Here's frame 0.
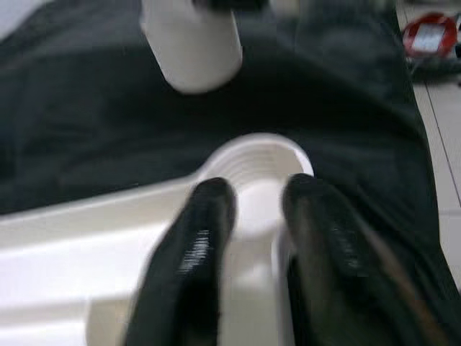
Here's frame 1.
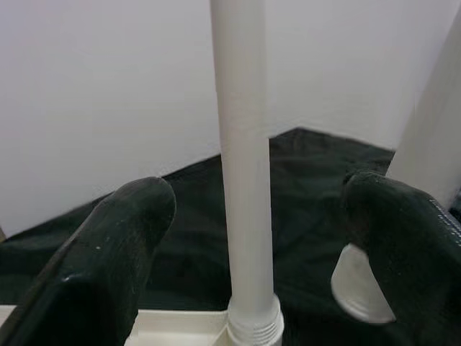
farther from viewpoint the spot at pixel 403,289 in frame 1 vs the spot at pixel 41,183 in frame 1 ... spot at pixel 41,183 in frame 1
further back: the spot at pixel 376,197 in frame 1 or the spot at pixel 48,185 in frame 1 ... spot at pixel 48,185 in frame 1
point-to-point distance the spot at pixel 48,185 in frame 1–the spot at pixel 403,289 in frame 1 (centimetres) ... 47
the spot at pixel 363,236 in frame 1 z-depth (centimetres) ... 9
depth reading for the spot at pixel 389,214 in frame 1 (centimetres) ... 7
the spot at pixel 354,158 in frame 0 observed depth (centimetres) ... 19
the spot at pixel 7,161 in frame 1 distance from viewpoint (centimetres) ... 39
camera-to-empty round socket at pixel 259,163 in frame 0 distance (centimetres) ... 16
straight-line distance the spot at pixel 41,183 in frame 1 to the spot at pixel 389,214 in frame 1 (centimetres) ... 46
